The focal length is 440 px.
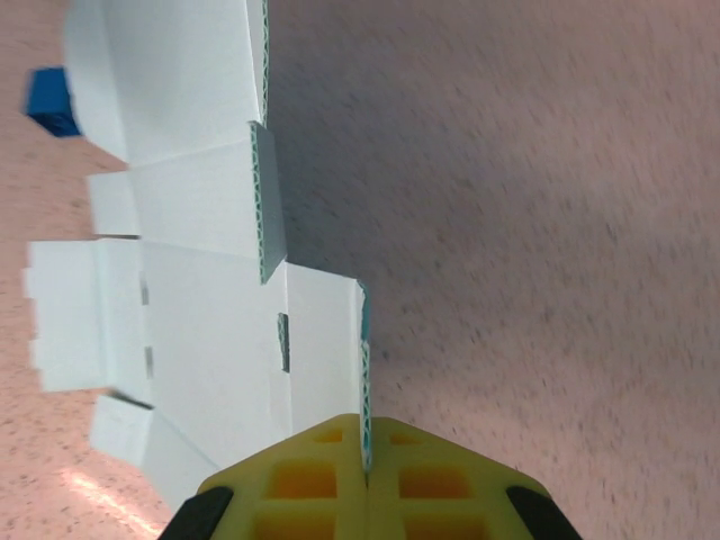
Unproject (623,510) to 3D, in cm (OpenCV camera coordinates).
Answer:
(14.5, 13.0, 24.1)

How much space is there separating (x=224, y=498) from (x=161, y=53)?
0.552 feet

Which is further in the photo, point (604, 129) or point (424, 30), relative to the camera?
point (424, 30)

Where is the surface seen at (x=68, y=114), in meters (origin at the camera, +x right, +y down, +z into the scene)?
(-0.214, -0.117, 0.318)

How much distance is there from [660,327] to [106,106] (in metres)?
0.34

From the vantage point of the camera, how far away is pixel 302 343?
5.25 inches

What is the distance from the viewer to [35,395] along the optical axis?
0.944 ft

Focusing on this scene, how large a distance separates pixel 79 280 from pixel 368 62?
0.26 meters

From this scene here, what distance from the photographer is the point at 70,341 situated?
0.931 feet

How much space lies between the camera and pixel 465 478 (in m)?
0.07

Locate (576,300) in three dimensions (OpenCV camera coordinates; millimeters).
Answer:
(134, 17, 274)

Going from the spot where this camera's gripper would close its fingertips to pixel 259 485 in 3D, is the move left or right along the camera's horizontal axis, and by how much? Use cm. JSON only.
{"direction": "left", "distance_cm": 1.7}

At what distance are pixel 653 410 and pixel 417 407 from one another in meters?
0.14

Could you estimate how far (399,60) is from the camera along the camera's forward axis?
1.098 ft

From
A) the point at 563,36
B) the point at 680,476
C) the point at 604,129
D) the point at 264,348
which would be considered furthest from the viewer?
the point at 563,36

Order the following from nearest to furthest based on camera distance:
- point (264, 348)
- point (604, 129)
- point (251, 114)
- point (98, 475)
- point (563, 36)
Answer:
point (251, 114)
point (264, 348)
point (98, 475)
point (604, 129)
point (563, 36)

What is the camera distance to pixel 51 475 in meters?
0.27

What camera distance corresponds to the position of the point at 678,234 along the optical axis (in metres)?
0.28

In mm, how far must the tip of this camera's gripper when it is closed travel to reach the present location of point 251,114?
97

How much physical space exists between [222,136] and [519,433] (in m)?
0.23

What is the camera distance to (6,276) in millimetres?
314

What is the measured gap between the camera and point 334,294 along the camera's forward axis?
0.377 feet

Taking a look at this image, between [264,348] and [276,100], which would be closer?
[264,348]

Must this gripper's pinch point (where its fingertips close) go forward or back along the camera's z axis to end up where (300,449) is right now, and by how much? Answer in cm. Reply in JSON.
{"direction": "back", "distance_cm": 1.8}

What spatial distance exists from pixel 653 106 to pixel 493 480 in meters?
0.34

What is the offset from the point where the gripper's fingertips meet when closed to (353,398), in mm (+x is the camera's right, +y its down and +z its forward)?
(-3, -4, 17)

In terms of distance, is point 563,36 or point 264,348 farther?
point 563,36
